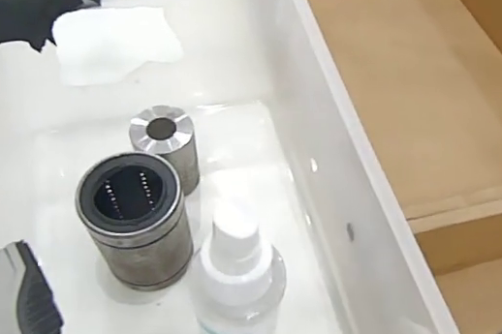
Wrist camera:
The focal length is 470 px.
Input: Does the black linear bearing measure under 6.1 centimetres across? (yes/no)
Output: Yes
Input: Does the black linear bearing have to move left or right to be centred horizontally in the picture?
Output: right
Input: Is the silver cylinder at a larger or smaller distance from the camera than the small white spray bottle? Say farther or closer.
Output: farther
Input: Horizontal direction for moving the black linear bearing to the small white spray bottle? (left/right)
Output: right
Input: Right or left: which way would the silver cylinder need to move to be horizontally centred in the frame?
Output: right
